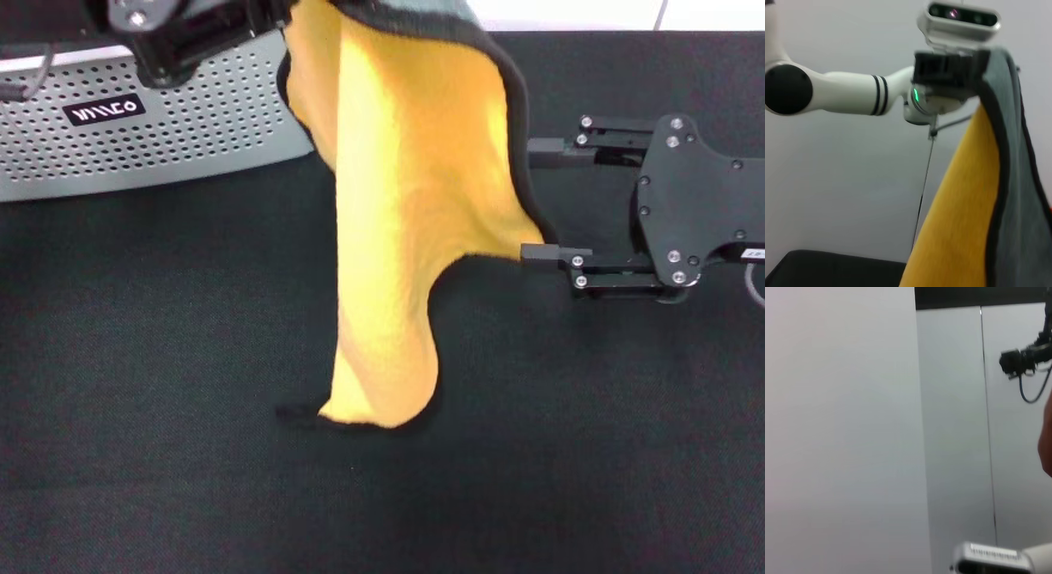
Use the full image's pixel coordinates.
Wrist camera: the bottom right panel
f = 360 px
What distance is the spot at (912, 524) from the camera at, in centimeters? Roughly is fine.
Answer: 80 centimeters or so.
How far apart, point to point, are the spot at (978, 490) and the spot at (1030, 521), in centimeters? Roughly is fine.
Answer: Just about 21 centimeters.
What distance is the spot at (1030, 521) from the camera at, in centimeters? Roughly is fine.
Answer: Somewhere near 125 centimeters.
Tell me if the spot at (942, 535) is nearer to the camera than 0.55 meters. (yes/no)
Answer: no
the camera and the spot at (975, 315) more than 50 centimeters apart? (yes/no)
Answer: yes
